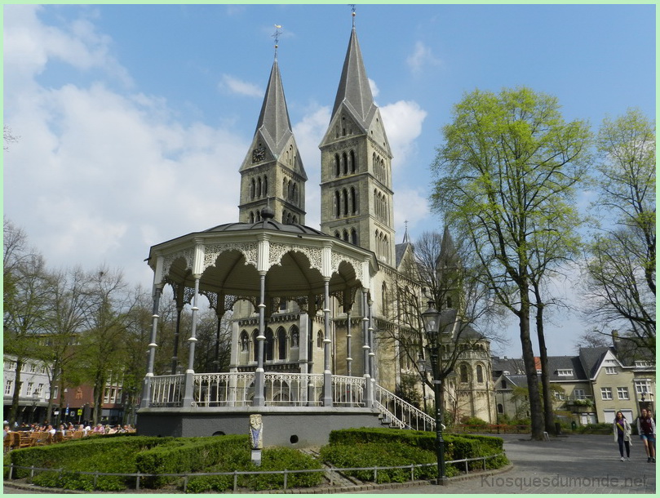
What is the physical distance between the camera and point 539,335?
2588 centimetres

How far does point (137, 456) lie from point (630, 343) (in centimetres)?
5170

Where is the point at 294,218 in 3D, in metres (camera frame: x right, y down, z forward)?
(-4.82, -4.11, 67.18)

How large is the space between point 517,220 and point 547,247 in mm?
2008

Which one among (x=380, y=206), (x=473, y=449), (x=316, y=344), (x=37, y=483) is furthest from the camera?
(x=380, y=206)

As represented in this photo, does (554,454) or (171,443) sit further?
(554,454)

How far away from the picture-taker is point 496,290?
23459 millimetres

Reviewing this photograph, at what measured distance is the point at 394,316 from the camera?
4438 centimetres

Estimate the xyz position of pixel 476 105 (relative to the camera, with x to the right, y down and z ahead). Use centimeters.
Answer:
(744, -726, 2536)

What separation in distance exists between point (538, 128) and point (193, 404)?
2069cm

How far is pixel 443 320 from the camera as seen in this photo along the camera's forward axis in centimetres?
6001

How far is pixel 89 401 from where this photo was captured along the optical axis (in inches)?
2629

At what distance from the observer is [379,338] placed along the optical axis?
43.1 meters

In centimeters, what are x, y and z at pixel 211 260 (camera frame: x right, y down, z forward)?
(-363, 34, 1537)

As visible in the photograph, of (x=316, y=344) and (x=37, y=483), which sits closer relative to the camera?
(x=37, y=483)

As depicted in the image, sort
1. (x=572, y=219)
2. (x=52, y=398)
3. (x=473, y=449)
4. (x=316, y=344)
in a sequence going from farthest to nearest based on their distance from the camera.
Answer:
1. (x=316, y=344)
2. (x=52, y=398)
3. (x=572, y=219)
4. (x=473, y=449)

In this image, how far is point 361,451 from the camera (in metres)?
11.6

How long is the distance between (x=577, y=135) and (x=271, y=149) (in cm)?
4896

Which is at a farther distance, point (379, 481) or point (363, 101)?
point (363, 101)

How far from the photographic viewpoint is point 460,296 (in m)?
31.5

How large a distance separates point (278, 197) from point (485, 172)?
4270 centimetres

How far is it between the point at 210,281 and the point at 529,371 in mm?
14962

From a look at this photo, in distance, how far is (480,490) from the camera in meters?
9.92
